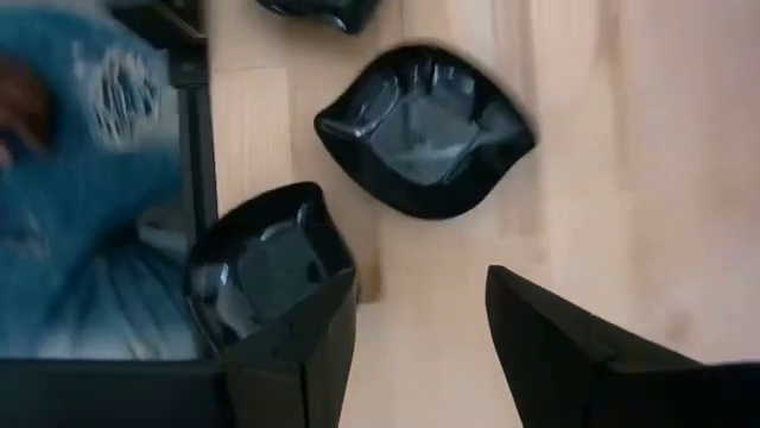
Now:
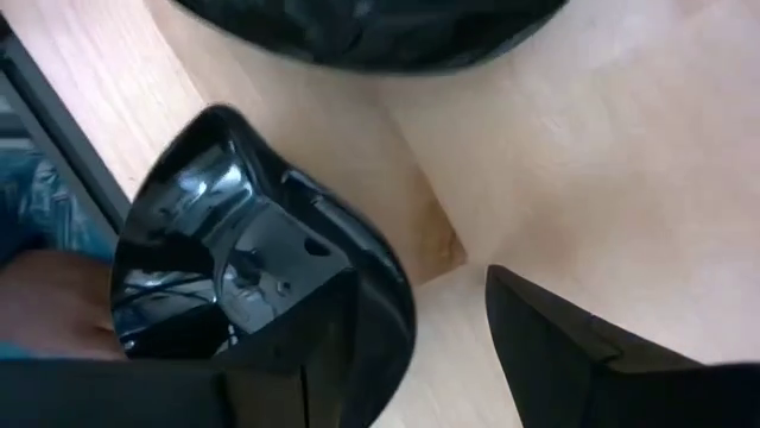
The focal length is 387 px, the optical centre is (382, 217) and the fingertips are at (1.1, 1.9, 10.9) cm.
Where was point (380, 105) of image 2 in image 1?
[377, 218]
